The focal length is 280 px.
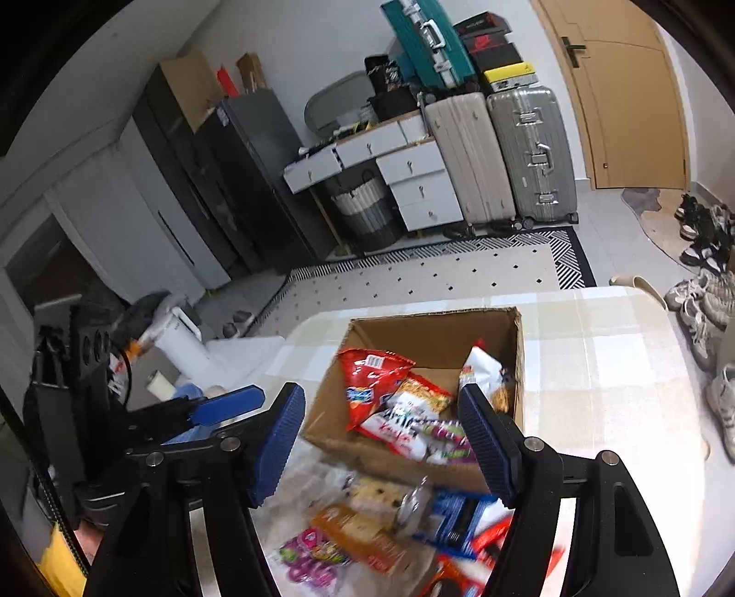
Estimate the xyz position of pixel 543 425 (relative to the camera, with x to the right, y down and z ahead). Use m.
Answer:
(0.174, 0.113, 0.248)

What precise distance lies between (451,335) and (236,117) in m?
2.011

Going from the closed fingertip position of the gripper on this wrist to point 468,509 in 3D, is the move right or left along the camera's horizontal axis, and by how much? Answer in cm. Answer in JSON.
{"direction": "right", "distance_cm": 7.8}

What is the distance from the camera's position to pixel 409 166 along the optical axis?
138.0 centimetres

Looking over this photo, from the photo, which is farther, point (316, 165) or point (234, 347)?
point (316, 165)

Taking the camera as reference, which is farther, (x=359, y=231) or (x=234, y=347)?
(x=359, y=231)

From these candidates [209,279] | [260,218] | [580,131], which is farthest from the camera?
[209,279]

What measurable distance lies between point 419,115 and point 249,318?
1.732 meters

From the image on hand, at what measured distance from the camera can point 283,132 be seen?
166.8cm

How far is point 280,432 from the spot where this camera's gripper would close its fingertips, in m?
0.057

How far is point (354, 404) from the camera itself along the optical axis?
0.954ft

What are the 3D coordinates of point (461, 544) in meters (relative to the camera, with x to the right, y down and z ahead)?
(0.069, 0.190, 0.174)

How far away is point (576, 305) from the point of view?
334mm

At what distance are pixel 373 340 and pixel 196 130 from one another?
7.747ft

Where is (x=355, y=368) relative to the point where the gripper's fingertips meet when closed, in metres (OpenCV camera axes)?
(-0.027, 0.017, 0.171)

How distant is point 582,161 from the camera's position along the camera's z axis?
130.0 centimetres

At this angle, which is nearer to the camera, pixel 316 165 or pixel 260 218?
pixel 316 165

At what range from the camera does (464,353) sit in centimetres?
31.1

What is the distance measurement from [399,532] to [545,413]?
0.643 feet

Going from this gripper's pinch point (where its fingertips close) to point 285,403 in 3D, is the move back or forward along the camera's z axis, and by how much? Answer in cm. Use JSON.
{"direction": "back", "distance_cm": 3.6}

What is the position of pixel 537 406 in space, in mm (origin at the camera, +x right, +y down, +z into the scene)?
(174, 97, 267)

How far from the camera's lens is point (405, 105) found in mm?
1170

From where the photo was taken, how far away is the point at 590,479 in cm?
5.5

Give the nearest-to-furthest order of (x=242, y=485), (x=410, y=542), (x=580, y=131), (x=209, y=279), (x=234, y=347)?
(x=242, y=485) → (x=410, y=542) → (x=234, y=347) → (x=580, y=131) → (x=209, y=279)

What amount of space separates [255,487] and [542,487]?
0.247 ft

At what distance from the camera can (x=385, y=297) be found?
1.475m

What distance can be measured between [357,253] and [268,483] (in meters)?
1.965
